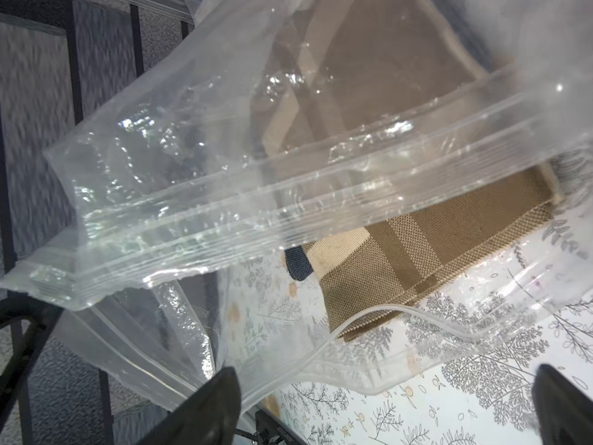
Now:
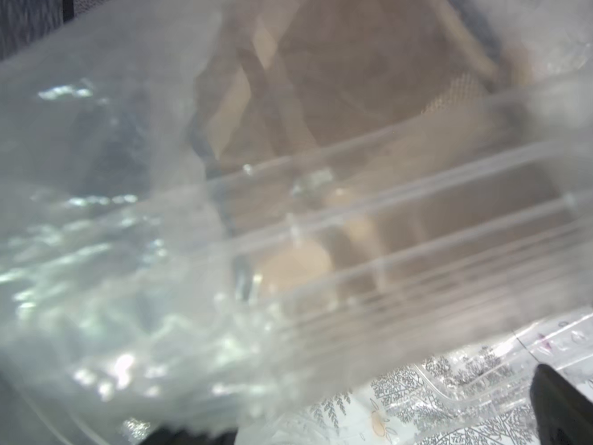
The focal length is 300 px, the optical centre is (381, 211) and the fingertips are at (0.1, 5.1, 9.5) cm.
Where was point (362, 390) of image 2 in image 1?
[398, 339]
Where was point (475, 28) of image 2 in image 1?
[473, 49]
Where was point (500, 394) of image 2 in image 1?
[505, 326]
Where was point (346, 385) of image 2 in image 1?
[386, 337]
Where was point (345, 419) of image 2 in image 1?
[385, 363]
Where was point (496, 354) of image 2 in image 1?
[500, 295]
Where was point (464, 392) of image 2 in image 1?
[477, 327]
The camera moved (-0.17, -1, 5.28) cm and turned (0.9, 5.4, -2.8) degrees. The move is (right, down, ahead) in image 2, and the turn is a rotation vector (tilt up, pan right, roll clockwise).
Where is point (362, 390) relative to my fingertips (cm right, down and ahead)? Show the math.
In image 1: (398, 339)
Lens distortion: small
Without the rotation = (398, 339) rotated by (-0.9, -5.4, 2.8) degrees = (363, 345)
Shift in y = 345 - 390 = -45 px
Pixels from centre = 345 - 211 = 134 px
Depth = (focal length · move down - pixels from centre · move ahead) / shift = (300 · (-1) - 134 · 5.28) / (-45) = (-300 - 707.52) / (-45) = -1007.52 / (-45) = 22.4 cm
Right of the camera ≈ -1.4 cm
Down from the camera ≈ 12.5 cm
From the fingertips = (right, down, depth) - fingertips = (-1.4, 12.5, 22.4) - (0.1, 5.1, 9.5) = (-1.5, 7.4, 12.9) cm
If I closed now, would that point be between the fingertips? no
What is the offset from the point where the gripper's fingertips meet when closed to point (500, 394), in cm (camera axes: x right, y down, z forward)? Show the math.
In image 1: (505, 326)
Lens distortion: small
Without the rotation = (505, 326) rotated by (-0.9, -5.4, 2.8) degrees = (468, 333)
Shift in y = 333 - 394 = -61 px
Pixels from centre = 333 - 211 = 122 px
Depth = (focal length · move down - pixels from centre · move ahead) / shift = (300 · (-1) - 122 · 5.28) / (-61) = (-300 - 644.16) / (-61) = -944.16 / (-61) = 15.5 cm
Right of the camera ≈ 6.2 cm
Down from the camera ≈ 8.9 cm
From the fingertips = (right, down, depth) - fingertips = (6.2, 8.9, 15.5) - (0.1, 5.1, 9.5) = (6.1, 3.8, 6.0) cm
If I closed now, would that point be between the fingertips? no
